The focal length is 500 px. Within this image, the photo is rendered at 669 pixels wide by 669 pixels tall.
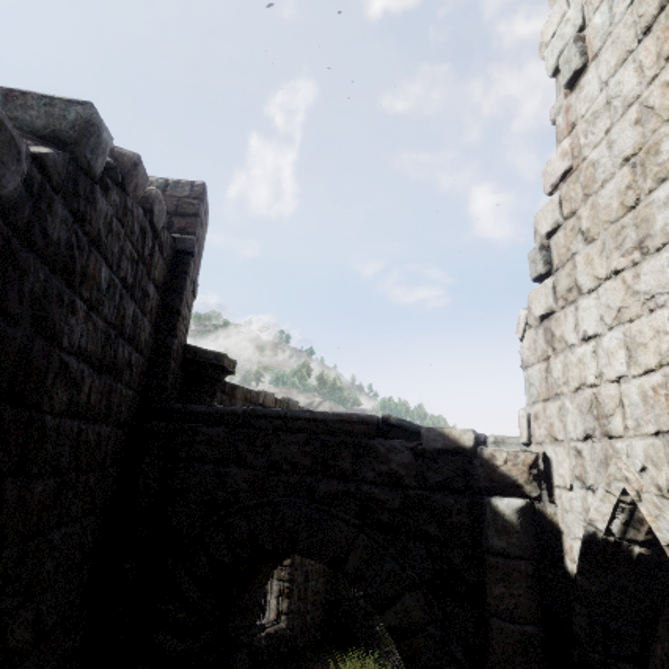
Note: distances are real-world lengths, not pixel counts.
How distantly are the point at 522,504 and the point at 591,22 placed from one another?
462 centimetres

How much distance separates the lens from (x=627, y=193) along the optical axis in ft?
13.8

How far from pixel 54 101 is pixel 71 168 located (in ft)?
1.69

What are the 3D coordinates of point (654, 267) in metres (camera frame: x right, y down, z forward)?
(2.24, -0.51, 3.90)

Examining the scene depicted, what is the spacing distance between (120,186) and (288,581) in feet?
42.8

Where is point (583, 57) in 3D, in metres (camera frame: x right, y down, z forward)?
(2.32, -2.65, 4.83)

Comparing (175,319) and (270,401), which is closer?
(175,319)

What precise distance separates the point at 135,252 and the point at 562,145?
15.4ft

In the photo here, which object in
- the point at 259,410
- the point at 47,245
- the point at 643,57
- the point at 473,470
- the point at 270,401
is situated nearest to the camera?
the point at 47,245

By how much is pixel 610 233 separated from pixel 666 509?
2.10 metres

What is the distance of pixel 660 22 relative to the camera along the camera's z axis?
3.79 m

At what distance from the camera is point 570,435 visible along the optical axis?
5.15m

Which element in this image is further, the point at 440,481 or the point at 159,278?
the point at 159,278

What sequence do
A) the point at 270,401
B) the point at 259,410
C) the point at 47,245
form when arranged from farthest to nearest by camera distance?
the point at 270,401 > the point at 259,410 > the point at 47,245

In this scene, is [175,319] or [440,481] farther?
[175,319]

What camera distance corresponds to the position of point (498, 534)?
17.4 feet

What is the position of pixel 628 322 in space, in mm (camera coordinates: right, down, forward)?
(2207, -128, 4211)

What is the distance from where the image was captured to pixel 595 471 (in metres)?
4.70

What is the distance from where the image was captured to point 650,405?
3954 millimetres

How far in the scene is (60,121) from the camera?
3.30 m

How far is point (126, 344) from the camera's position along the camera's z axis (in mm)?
5700

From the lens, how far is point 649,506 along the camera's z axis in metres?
3.86

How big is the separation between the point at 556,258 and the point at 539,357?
1105 mm
